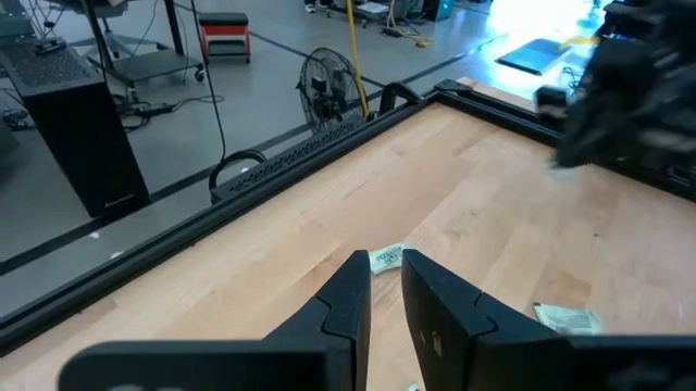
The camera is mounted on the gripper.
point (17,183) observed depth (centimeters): 174
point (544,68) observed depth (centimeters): 345
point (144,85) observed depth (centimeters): 267
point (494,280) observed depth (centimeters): 37
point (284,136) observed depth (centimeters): 226
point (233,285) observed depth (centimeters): 34
